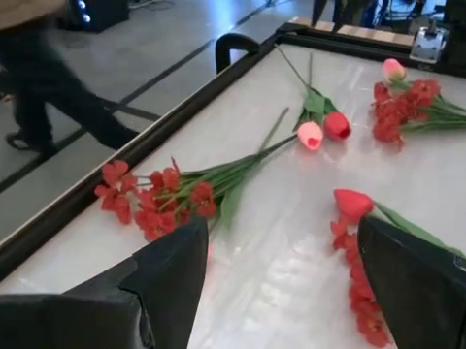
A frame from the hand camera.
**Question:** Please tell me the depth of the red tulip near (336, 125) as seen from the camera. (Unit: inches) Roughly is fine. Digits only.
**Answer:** 17

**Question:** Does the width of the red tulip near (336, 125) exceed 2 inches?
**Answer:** No

